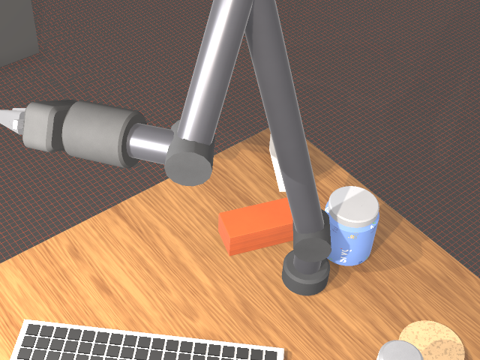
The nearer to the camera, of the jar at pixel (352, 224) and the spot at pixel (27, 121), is the spot at pixel (27, 121).
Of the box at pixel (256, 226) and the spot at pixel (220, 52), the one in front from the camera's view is the spot at pixel (220, 52).
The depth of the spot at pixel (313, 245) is 1061 mm.
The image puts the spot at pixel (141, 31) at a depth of 2777 mm.
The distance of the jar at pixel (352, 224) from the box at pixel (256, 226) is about 148 mm.
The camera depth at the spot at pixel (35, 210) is 2146 mm.
